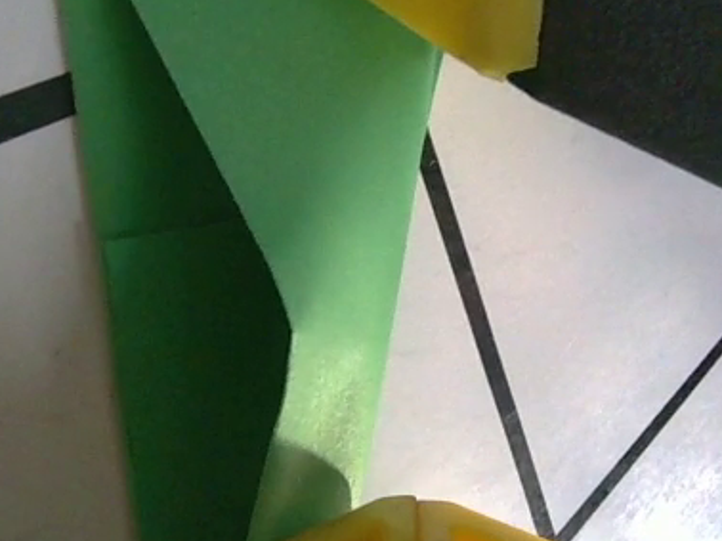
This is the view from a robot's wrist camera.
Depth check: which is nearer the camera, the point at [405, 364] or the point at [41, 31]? the point at [41, 31]
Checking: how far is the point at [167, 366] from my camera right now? approx. 84 millimetres
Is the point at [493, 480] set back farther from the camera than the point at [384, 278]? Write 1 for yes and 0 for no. 1
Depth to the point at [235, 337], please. approx. 88 millimetres
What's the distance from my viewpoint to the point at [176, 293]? approx. 84 millimetres
